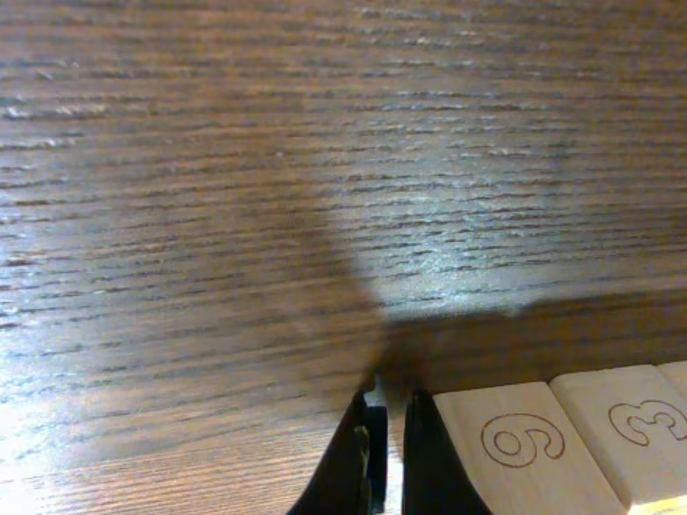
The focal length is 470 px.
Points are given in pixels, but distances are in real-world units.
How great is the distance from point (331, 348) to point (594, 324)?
0.057 meters

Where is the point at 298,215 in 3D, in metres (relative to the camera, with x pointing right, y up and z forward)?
(-0.006, 0.006, 0.066)

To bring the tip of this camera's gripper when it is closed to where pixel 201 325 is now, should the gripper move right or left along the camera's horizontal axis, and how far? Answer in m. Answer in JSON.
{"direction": "left", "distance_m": 0.028}

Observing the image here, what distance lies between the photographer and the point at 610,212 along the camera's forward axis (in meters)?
0.077

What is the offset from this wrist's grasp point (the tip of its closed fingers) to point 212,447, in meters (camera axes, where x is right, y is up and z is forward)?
(-0.032, -0.004, 0.000)

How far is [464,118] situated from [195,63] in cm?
3.4

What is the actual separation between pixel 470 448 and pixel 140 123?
0.076 meters

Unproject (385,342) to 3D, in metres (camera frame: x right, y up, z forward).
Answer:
(0.008, -0.016, 0.086)

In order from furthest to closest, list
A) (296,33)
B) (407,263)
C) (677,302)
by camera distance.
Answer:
(677,302) → (407,263) → (296,33)

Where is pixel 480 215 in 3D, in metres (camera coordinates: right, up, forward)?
(0.022, 0.007, 0.072)

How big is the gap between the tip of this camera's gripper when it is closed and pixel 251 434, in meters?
0.025

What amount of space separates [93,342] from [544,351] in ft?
0.280

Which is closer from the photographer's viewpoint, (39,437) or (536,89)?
(536,89)

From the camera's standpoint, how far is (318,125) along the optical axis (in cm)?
5.8

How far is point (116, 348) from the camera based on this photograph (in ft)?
0.244

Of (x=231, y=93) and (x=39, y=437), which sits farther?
(x=39, y=437)

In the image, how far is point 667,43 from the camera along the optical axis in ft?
0.196

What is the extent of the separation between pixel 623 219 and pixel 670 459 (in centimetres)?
4.9

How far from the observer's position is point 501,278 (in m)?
0.081

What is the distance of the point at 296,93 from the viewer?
0.056 metres

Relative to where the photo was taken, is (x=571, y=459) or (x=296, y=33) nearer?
(x=296, y=33)

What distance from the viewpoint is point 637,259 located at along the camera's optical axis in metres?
0.085

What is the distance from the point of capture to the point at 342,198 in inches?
2.57

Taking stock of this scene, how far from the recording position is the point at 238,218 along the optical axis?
6.4 cm

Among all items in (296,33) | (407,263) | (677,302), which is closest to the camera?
(296,33)

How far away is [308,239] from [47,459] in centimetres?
6.5
